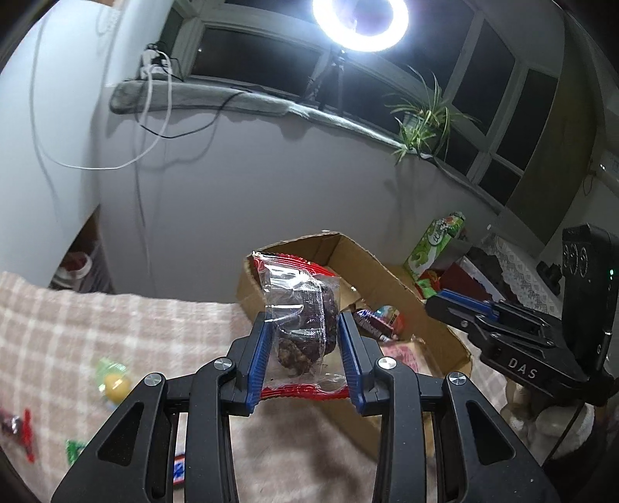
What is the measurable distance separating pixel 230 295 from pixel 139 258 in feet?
1.108

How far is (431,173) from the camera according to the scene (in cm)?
66.1

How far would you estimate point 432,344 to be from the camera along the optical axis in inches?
10.27

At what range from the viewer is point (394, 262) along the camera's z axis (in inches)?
35.96

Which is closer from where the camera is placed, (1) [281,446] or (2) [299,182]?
(1) [281,446]

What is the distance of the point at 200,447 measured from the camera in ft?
0.133

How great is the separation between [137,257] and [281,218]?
1.517 ft

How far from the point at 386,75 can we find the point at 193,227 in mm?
767

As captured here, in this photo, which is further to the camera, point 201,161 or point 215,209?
point 215,209

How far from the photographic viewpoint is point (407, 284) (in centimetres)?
85.0

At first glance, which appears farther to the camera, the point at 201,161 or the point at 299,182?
the point at 299,182

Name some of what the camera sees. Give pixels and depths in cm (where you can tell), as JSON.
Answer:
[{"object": "checked cloth", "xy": [77, 329]}, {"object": "open cardboard box", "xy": [391, 279], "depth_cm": 29.3}]

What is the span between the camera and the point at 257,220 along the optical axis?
2.076 ft

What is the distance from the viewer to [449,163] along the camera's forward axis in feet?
5.048

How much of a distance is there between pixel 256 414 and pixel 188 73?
1.340 m

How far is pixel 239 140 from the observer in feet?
1.577

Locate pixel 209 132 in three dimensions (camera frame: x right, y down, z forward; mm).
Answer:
(-214, -277, 448)

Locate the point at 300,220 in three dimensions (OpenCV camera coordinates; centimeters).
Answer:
(-1.2, -10.4, 66.7)
